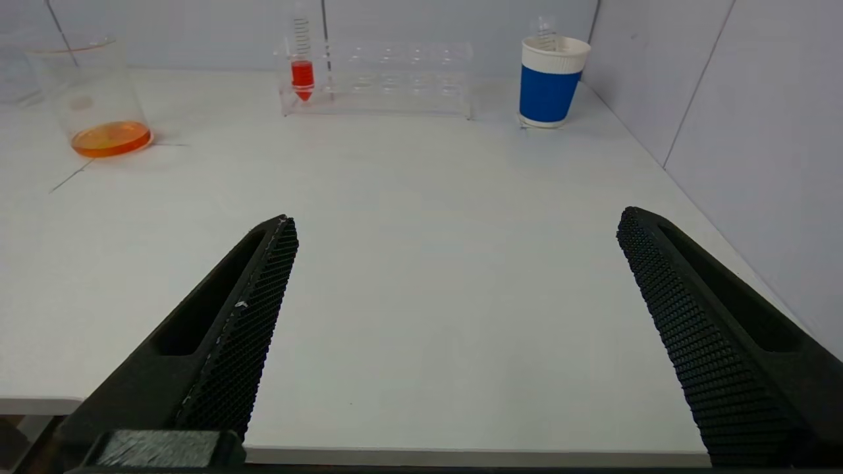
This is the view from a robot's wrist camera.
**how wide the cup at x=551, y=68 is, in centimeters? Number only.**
6.3

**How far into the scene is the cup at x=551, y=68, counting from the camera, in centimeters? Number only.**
47.3

